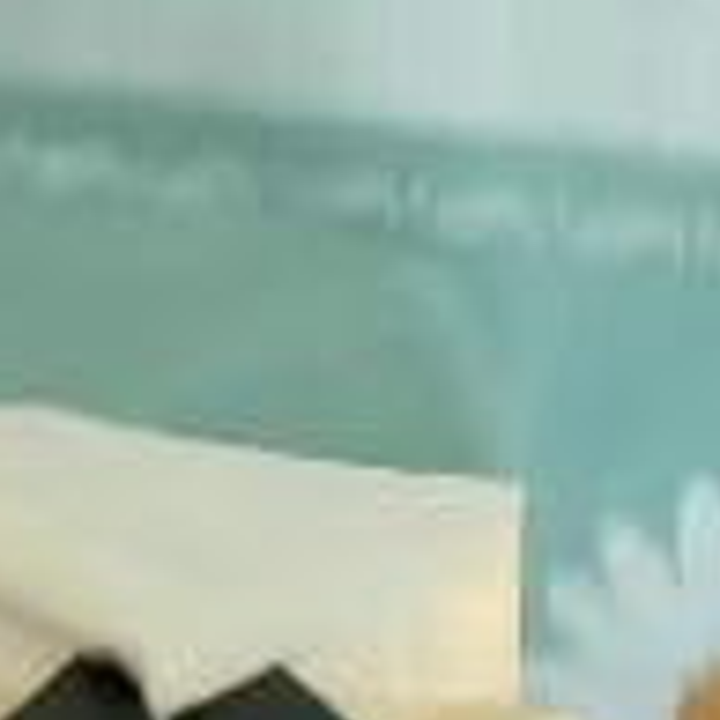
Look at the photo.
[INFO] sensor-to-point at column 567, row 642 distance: 45.4 centimetres
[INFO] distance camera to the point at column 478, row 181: 44.3 centimetres
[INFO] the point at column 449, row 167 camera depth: 44.3 centimetres
